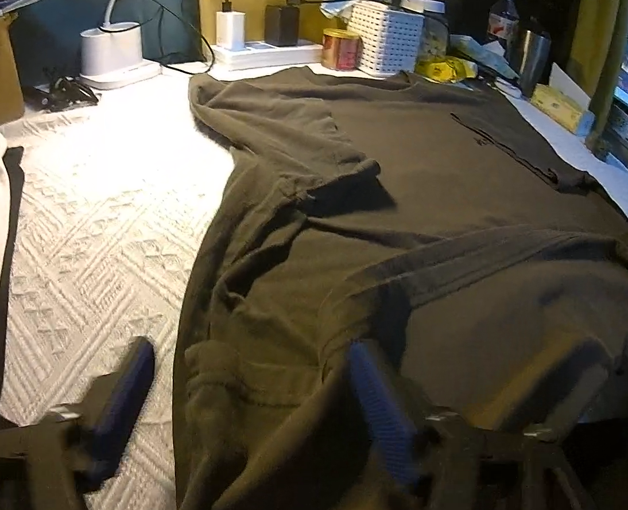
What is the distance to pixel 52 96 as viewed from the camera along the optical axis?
0.972ft

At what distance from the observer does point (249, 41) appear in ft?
1.589

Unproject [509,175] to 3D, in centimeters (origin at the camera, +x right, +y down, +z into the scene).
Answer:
(21.5, -8.4, 33.3)

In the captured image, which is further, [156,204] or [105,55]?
[105,55]

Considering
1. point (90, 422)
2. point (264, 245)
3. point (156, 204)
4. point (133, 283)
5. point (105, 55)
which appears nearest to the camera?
point (90, 422)

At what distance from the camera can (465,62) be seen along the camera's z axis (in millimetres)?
556

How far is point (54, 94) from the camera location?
30.0 centimetres

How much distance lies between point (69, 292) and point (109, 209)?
0.235 ft

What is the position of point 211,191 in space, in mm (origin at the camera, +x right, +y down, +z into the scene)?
(-70, -45, 235)

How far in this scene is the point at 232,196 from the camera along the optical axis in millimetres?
211

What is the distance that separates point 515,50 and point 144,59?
0.740 m

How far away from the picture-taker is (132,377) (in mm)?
84

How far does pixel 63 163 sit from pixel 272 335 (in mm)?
228

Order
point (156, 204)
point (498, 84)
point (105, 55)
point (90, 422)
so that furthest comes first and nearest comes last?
1. point (498, 84)
2. point (105, 55)
3. point (156, 204)
4. point (90, 422)

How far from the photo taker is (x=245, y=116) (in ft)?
0.985

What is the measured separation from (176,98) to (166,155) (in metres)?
0.131

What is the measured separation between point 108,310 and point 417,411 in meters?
0.151

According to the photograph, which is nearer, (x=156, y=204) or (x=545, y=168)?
(x=156, y=204)

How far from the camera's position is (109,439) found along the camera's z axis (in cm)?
6.4

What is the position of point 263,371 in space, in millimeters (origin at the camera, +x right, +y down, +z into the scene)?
(-21, 52, 150)

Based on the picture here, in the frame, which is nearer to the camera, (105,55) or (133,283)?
(133,283)

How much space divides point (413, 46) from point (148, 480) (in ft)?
2.036

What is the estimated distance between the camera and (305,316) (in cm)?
17.4
